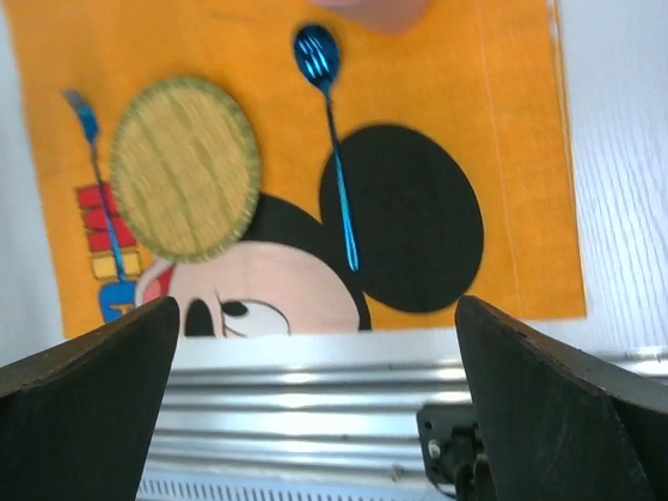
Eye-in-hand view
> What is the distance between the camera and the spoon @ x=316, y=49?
The depth at the spoon @ x=316, y=49 is 0.386m.
